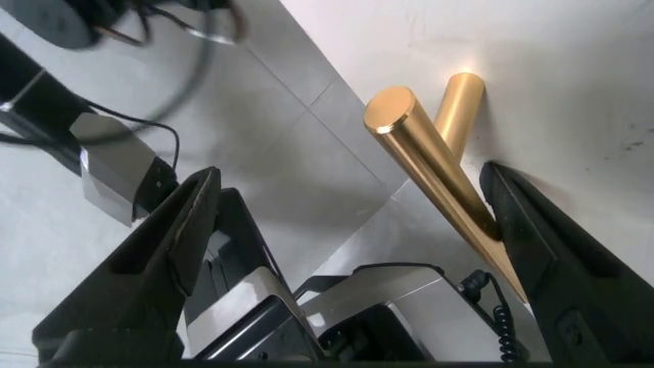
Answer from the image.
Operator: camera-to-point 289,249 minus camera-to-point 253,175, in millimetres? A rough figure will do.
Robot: 194 mm.
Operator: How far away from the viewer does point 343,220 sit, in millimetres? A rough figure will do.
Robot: 918 mm.
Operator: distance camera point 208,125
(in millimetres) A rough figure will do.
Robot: 631 mm.
